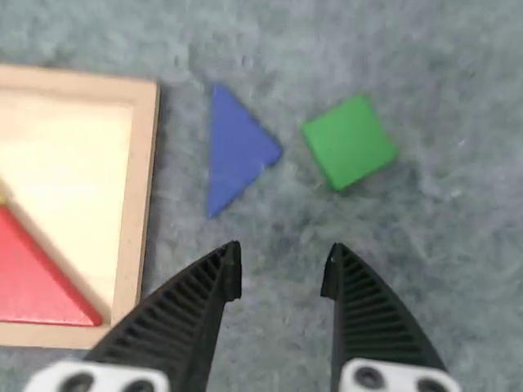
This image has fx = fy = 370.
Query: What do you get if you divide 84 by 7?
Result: It's 12
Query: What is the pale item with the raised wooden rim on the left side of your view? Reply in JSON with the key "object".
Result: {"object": "tray"}
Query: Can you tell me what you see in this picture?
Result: A blue triangle and a green square lie on a mottled grey surface beside a wooden-rimmed tray holding a red piece, with my dark gripper fingers at the bottom.
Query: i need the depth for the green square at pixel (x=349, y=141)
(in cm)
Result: 18.1 cm
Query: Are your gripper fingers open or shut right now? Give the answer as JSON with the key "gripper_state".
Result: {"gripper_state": "open"}
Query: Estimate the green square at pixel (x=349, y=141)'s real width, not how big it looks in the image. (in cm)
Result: 3.6 cm
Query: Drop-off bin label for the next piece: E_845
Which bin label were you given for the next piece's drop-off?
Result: E_845
